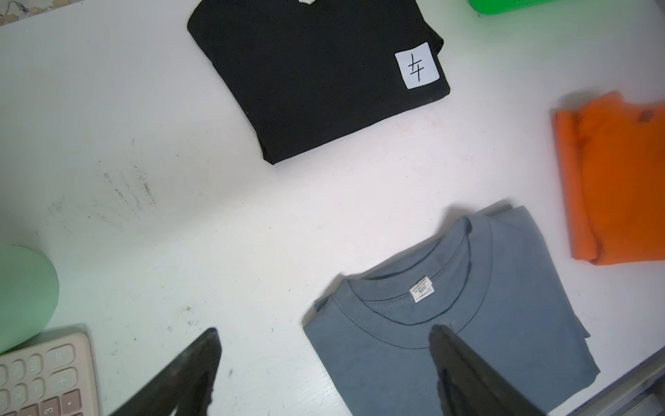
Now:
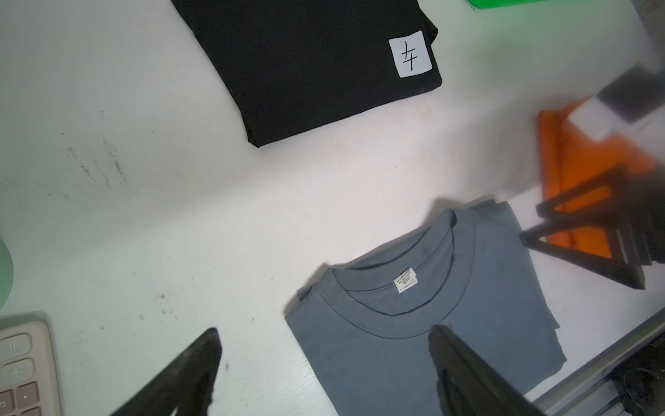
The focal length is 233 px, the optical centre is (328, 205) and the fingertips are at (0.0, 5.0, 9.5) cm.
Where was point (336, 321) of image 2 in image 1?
[353, 331]
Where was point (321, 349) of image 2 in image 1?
[339, 360]
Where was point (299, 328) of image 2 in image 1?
[316, 338]
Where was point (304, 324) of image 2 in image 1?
[322, 334]
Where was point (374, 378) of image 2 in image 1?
[393, 389]
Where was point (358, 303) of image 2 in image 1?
[375, 313]
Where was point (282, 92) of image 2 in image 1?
[293, 111]
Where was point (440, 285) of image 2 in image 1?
[458, 294]
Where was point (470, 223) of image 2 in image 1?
[486, 229]
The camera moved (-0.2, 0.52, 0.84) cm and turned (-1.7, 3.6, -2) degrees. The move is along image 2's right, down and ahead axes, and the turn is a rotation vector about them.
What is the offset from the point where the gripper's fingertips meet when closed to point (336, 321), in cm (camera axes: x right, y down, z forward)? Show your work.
In image 1: (353, 331)
Lens distortion: small
Without the rotation = (353, 331) rotated by (1.7, -3.6, 2) degrees = (334, 322)
Parallax in x = 334 - 336 = -2 px, too small to triangulate
Depth by eye ≈ 26.0 cm
Right of the camera ≈ 0.9 cm
Down from the camera ≈ 12.1 cm
Offset = (right, down, depth) - fingertips = (0.9, 12.1, 26.0) - (0.0, 5.0, 9.5) = (0.9, 7.1, 16.5) cm
Would the fingertips close on that exact spot? no
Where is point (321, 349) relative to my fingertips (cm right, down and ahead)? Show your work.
In image 1: (339, 360)
Lens distortion: small
Without the rotation = (339, 360) rotated by (1.7, -3.6, 2) degrees = (319, 350)
Parallax in x = 319 - 321 = -2 px, too small to triangulate
Depth by eye ≈ 25.8 cm
Right of the camera ≈ -0.7 cm
Down from the camera ≈ 15.0 cm
Offset = (right, down, depth) - fingertips = (-0.7, 15.0, 25.8) - (0.0, 5.0, 9.5) = (-0.7, 10.0, 16.3) cm
Would the fingertips close on that exact spot? no
